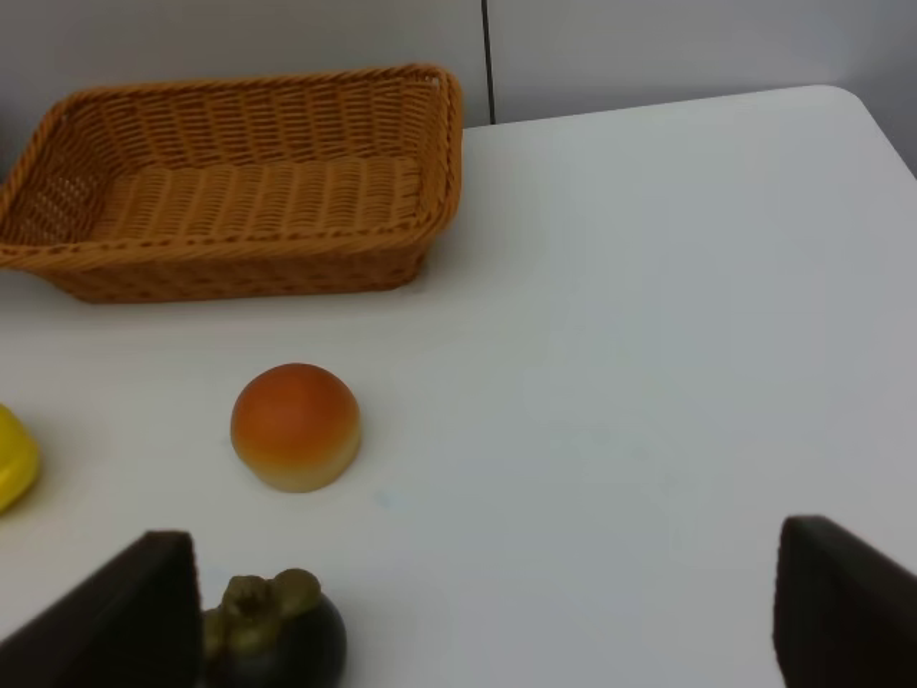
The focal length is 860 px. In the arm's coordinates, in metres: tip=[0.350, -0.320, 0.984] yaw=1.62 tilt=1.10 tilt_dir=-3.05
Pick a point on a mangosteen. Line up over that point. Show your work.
Mangosteen: pixel (274, 635)
Going straight down, the gripper lands: below the picture
Error right in the picture ≈ -0.094 m
Error up in the picture ≈ 0.084 m
Picture right, in the arm's axes = (cos(yaw), sin(yaw)) = (cos(1.62), sin(1.62)) = (-0.049, 0.999)
Picture up, in the arm's axes = (-sin(yaw), cos(yaw)) = (-0.999, -0.049)
Move = error right · picture right + error up · picture up = -0.094 · (-0.049, 0.999) + 0.084 · (-0.999, -0.049) = (-0.079, -0.098) m
Goal = tip + move = (0.350, -0.320) + (-0.079, -0.098) = (0.271, -0.418) m
Distance to move = √((-0.079)² + (-0.098)²) = 0.126 m
Lined up to begin with (within 0.02 m)? 0.126 ≥ 0.02, so no
